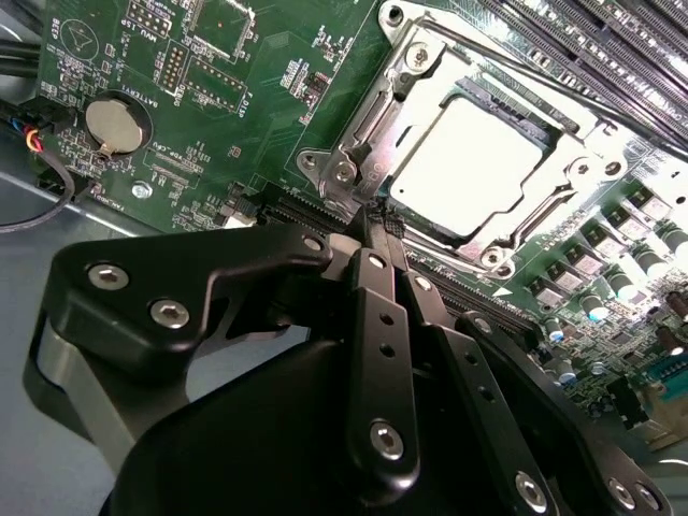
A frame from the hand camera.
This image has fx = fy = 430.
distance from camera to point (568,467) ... 9 centimeters
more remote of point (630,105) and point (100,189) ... point (100,189)
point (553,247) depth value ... 17 centimeters
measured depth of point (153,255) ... 8 centimeters
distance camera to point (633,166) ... 15 centimeters
